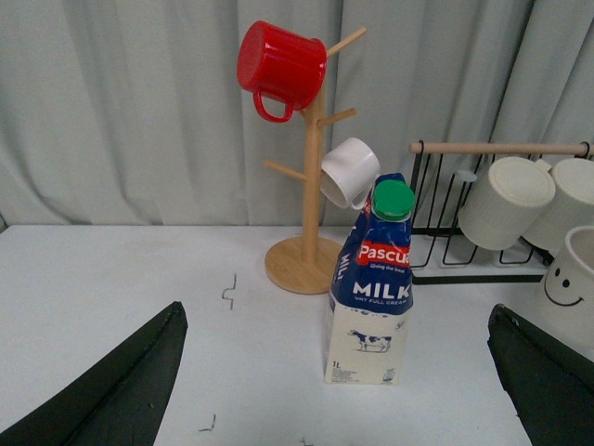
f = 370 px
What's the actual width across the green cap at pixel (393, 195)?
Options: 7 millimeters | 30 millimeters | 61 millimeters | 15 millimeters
30 millimeters
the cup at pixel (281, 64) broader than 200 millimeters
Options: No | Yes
No
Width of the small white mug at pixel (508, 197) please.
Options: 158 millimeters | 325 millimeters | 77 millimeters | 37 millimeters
77 millimeters
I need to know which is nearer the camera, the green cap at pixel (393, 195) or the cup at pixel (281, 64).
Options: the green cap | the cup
the green cap
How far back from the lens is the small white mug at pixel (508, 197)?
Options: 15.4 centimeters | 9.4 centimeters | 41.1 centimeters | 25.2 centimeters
41.1 centimeters
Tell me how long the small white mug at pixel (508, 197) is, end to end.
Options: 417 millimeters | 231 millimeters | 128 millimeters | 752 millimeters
128 millimeters
